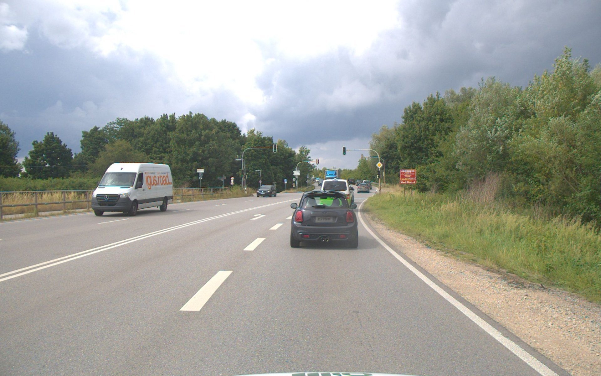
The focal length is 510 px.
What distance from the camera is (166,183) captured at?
29.7m

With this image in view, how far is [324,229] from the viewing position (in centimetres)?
1218

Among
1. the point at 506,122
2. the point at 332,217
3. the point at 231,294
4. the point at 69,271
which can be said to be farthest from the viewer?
the point at 506,122

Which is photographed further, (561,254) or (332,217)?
(332,217)

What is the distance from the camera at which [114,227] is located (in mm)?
18719

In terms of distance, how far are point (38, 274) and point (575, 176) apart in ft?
53.8

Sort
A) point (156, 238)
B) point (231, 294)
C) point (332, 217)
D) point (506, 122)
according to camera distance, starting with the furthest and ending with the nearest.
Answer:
point (506, 122)
point (156, 238)
point (332, 217)
point (231, 294)

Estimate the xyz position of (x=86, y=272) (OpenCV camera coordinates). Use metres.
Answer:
(-3.93, 1.50, 9.08)

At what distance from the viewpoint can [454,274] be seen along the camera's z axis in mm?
9461

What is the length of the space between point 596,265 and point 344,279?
497 centimetres

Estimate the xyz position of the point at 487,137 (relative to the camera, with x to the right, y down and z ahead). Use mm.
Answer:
(9426, -2341, 26123)

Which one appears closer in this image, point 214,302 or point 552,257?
point 214,302

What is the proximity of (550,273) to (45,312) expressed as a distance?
861 cm

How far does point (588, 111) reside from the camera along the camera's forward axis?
54.9 feet

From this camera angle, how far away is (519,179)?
76.3ft

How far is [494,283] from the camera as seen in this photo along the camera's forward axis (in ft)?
28.4

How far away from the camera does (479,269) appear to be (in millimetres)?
10077

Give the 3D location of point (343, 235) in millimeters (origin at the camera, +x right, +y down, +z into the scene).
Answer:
(911, 1168, 12172)

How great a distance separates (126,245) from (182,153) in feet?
168

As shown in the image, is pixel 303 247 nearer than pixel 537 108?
Yes

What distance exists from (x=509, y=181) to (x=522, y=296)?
16.4 m

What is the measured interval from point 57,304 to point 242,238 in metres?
8.51

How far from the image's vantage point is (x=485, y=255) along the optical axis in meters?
12.1
